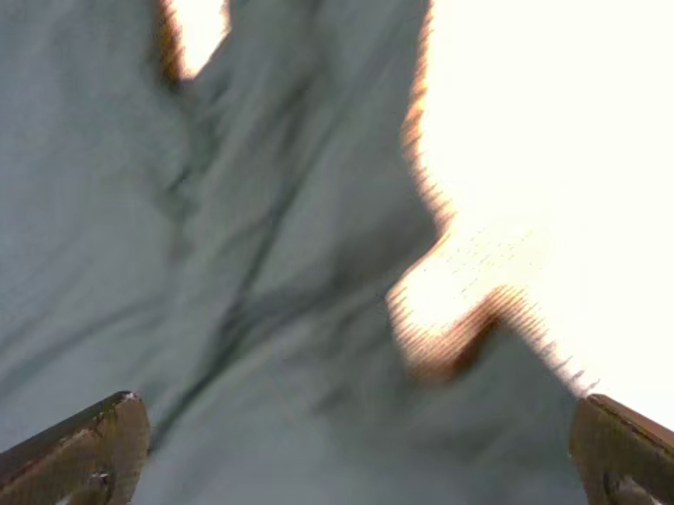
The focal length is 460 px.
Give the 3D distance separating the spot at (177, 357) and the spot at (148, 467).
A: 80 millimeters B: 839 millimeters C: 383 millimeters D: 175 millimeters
A
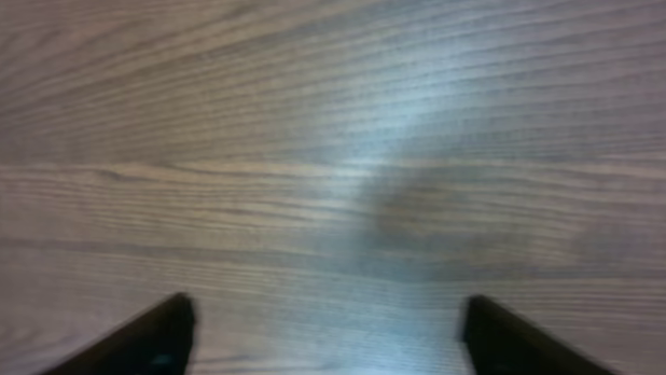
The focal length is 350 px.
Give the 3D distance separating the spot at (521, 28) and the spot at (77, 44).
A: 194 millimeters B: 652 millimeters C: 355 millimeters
C
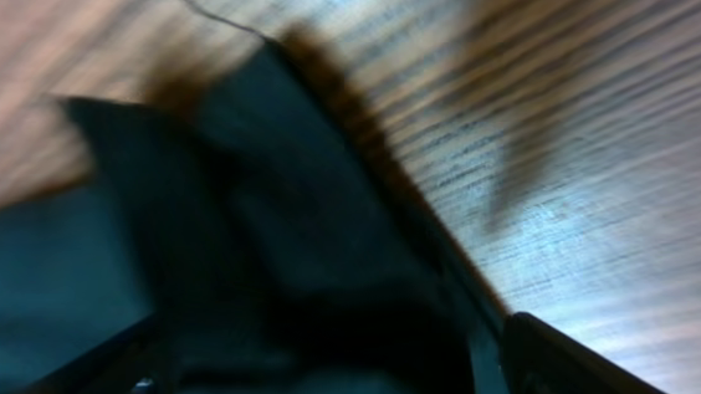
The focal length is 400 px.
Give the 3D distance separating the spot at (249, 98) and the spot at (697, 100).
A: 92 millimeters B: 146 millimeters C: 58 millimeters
A
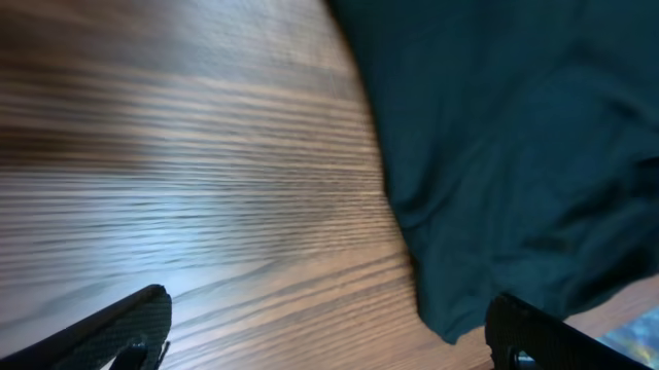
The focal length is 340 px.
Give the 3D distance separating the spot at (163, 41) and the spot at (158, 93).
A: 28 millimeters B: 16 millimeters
B
